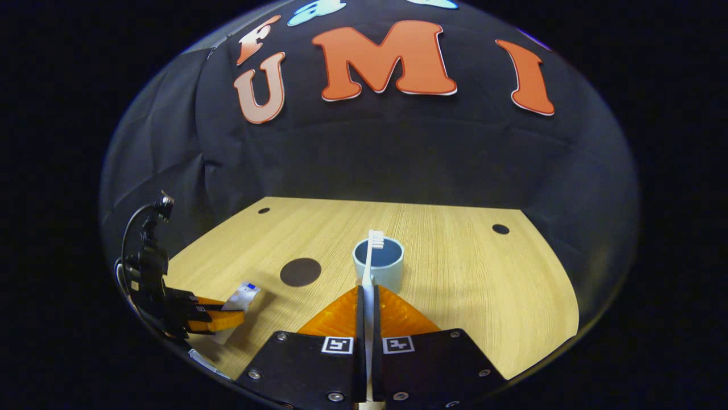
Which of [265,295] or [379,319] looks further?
[265,295]

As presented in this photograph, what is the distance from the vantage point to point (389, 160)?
0.52 metres

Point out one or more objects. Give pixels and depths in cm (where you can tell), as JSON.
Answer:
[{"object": "coaster", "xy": [300, 271], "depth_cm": 33.7}, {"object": "white toothbrush", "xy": [368, 278]}, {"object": "toothpaste tube", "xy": [239, 299]}]

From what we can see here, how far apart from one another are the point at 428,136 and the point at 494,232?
0.34 meters

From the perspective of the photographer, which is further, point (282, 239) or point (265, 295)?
point (282, 239)

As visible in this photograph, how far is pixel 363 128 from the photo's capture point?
473 mm

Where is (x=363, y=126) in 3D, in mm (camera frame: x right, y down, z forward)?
(-3, -268, 467)

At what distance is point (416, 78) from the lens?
0.32m

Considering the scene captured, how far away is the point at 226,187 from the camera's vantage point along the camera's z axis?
2.280ft

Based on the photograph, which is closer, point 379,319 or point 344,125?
point 379,319

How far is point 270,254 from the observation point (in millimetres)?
392

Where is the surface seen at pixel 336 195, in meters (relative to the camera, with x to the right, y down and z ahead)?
(-0.104, -0.062, 0.671)

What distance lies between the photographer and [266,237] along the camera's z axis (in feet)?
1.53

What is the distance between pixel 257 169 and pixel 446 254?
2.665ft

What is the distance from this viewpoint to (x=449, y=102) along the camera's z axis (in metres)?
0.34

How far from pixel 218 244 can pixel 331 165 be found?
0.49m

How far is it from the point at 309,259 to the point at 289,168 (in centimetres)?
44.4

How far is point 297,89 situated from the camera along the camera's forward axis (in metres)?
0.42
